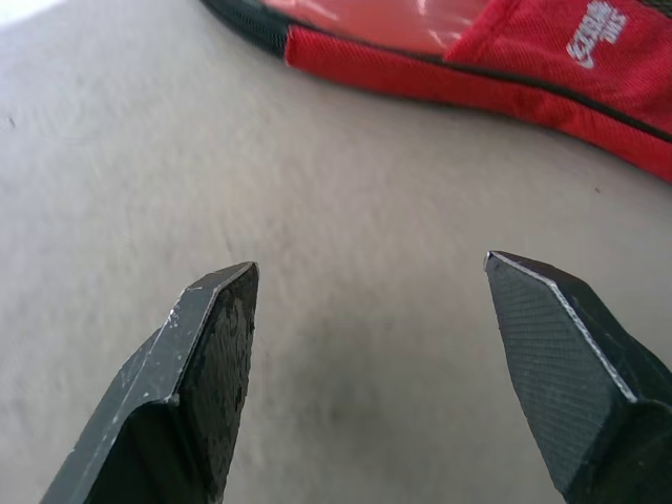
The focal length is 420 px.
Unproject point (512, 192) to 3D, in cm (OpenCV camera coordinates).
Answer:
(6.5, -2.2, 15.5)

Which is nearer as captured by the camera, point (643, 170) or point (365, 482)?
point (365, 482)

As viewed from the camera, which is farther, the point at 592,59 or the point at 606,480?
the point at 592,59

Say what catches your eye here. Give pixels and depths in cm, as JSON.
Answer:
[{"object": "case", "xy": [474, 53], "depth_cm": 15.7}]

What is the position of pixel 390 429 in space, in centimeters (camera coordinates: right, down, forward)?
(1.2, 4.4, 10.1)

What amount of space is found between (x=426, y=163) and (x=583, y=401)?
108 millimetres

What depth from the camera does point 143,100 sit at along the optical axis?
0.148 m

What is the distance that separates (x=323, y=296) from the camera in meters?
0.122

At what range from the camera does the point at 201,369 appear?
0.203 feet

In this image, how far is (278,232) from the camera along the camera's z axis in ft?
0.428

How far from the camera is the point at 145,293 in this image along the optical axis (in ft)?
0.372

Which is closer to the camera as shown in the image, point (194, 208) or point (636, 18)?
point (194, 208)

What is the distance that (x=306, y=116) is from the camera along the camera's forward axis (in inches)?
6.17

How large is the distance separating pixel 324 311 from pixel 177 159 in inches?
2.84

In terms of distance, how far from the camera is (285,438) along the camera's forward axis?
0.097 meters

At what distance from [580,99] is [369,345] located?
135mm

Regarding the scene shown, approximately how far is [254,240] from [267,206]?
0.54 inches

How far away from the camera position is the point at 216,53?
16.5 cm
